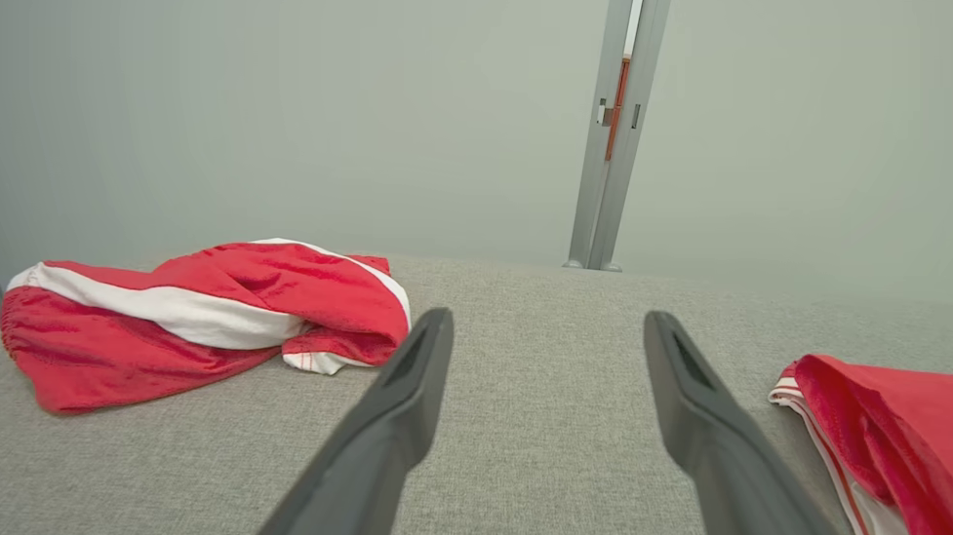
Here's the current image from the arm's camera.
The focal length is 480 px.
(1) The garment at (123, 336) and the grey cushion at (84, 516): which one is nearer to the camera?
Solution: the grey cushion
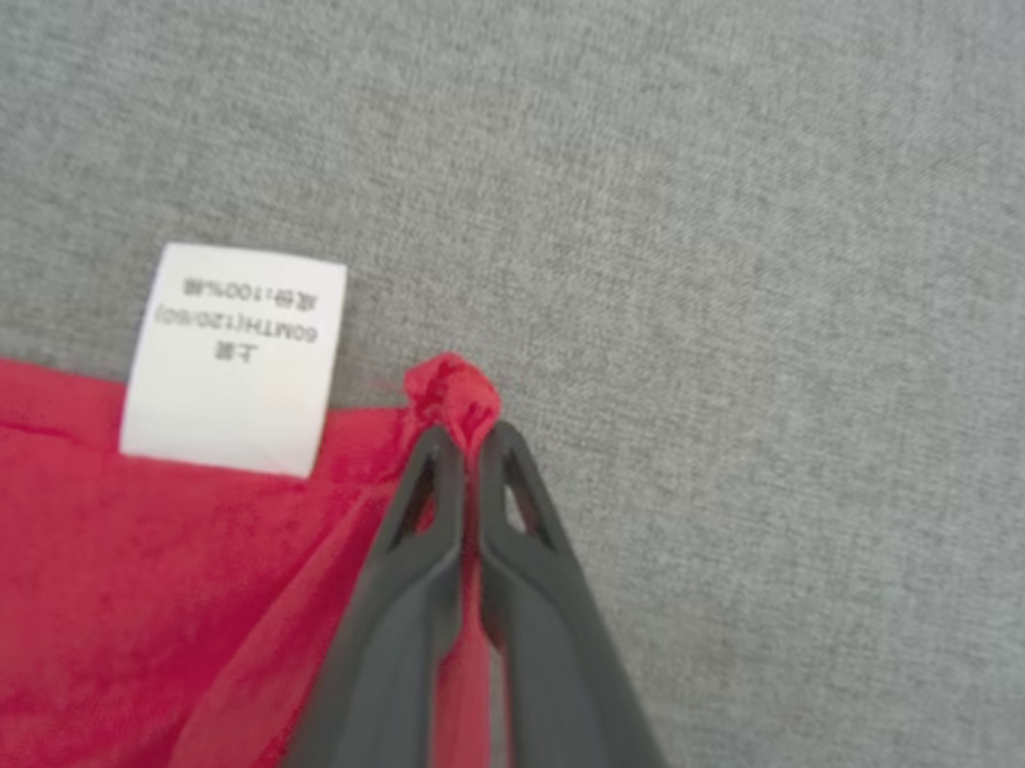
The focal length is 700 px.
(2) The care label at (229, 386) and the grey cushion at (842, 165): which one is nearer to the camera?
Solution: the care label
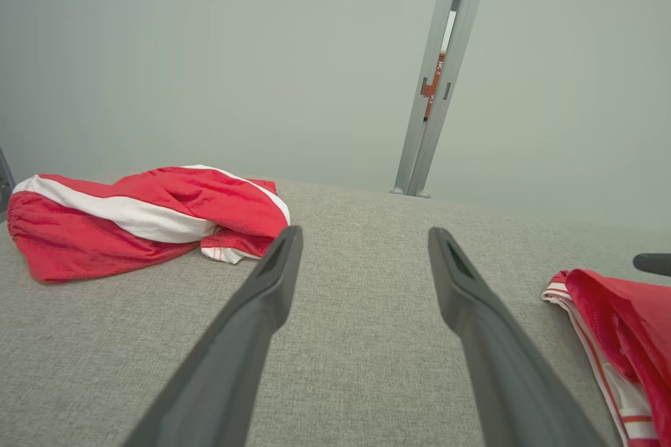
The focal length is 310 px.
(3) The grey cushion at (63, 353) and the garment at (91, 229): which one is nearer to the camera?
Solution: the grey cushion
